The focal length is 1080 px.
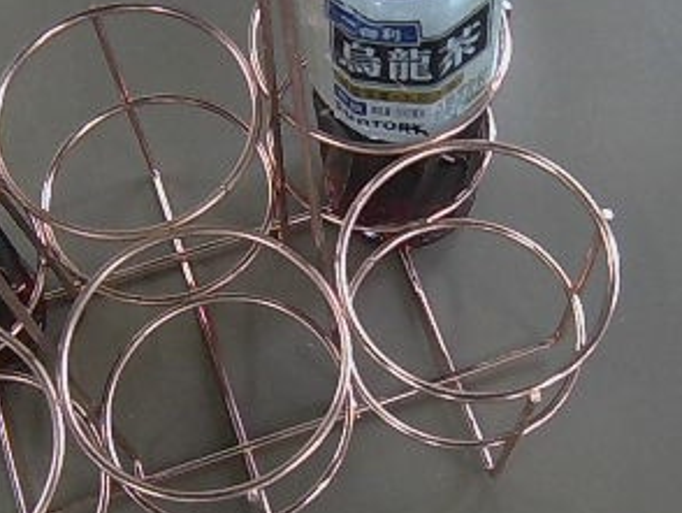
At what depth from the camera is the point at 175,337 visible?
44.3 cm

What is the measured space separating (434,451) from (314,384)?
56 millimetres

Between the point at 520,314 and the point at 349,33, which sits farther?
the point at 520,314

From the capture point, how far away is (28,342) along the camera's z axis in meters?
0.44

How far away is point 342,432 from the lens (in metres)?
0.41

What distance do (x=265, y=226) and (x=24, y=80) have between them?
5.45 inches

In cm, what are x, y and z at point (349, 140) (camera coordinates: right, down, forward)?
(0.3, -3.8, 36.4)

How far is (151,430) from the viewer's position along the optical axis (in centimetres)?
42.7

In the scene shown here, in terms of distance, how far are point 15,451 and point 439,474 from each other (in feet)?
0.55

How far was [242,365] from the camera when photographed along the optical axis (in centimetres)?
43.8

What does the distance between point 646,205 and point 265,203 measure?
0.16m

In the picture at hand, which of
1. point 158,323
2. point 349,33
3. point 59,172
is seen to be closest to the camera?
point 349,33

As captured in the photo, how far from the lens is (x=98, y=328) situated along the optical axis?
1.465 feet

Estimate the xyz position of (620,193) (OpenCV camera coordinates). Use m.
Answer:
(0.121, -0.027, 0.465)

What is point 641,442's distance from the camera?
421 mm

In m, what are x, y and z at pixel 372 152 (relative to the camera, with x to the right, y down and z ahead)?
(0.010, -0.034, 0.360)

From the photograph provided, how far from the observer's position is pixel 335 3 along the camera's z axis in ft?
1.01

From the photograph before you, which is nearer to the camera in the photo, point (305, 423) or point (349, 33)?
point (349, 33)

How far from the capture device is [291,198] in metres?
0.47

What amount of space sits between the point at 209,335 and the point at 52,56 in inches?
6.05

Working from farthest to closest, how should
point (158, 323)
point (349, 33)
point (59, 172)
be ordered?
point (59, 172) → point (158, 323) → point (349, 33)

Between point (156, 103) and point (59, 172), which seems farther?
point (59, 172)

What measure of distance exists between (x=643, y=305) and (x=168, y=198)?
0.21m
